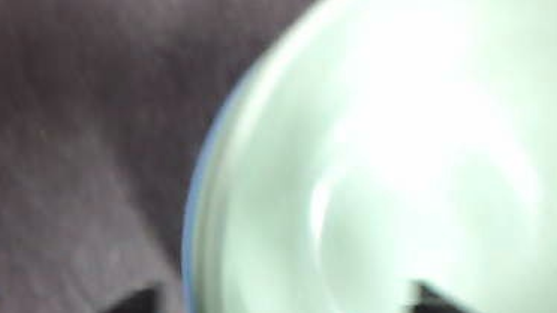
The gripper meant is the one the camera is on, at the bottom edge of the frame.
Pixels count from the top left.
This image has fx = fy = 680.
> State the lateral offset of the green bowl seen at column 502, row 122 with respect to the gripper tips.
3in right
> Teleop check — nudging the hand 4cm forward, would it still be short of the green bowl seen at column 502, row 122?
Yep
